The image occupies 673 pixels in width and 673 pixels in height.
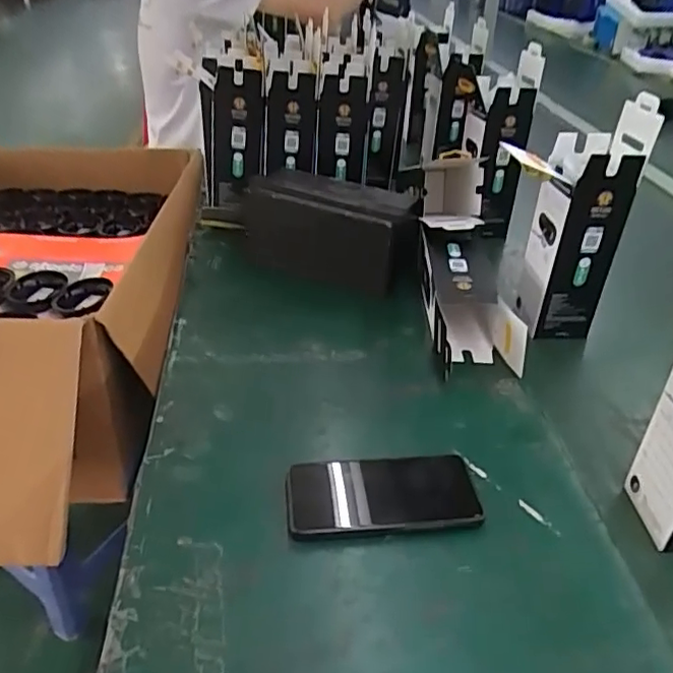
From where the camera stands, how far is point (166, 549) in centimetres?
48.6

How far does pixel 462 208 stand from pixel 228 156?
1.239 ft

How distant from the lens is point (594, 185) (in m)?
0.676

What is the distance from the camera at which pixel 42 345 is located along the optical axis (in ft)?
2.277

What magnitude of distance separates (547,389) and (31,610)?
40.33 inches

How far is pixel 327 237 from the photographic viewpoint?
0.827m

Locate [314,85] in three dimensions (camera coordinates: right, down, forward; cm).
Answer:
(-3.4, -38.7, 93.5)

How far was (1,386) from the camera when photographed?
690mm

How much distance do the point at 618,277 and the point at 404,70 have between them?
2.247 feet

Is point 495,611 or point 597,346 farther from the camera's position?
point 597,346

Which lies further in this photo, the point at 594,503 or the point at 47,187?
the point at 47,187

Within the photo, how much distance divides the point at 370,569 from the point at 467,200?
23.53 inches

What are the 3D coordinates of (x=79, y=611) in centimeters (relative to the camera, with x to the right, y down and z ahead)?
(-49.3, 52.9, 116.5)

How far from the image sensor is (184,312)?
0.787 m

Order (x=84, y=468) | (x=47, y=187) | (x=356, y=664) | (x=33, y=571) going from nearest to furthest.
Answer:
(x=356, y=664) < (x=84, y=468) < (x=33, y=571) < (x=47, y=187)

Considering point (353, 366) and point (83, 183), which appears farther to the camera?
point (83, 183)

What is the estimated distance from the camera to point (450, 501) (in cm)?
53.1

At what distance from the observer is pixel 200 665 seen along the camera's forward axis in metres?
0.413

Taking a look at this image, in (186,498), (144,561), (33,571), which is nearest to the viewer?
(144,561)

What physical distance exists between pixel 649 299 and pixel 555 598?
1.070 metres

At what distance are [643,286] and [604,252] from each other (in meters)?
0.716

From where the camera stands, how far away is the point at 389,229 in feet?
2.615

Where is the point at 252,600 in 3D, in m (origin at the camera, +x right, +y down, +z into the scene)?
(-0.062, 0.195, 0.448)
